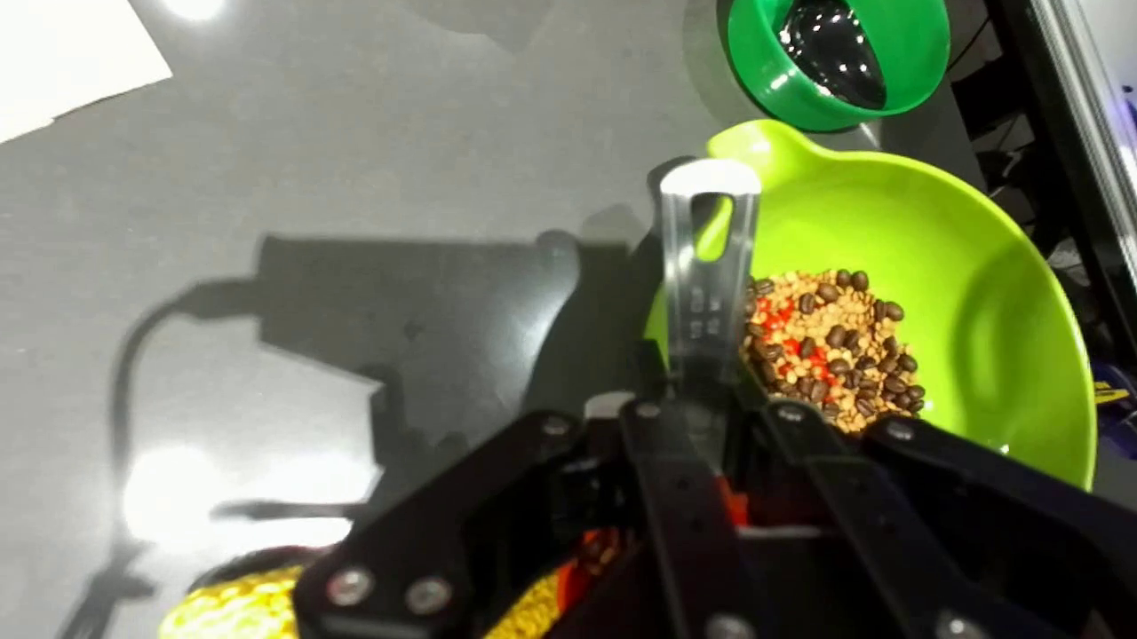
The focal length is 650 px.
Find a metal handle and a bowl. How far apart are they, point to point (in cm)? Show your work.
Metal handle: pixel (704, 285), depth ≈ 14.1 cm
Bowl: pixel (866, 211), depth ≈ 30.4 cm
Gap in the image plane ≈ 11.7 cm
Depth gap = 30.4 − 14.1 = 16.3 cm
Distance = √(gap in the image plane² + depth gap²) = √(11.7² + 16.3²) = 20.1 cm
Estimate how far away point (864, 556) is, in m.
0.082
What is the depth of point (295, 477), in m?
0.260
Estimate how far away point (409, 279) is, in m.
0.288
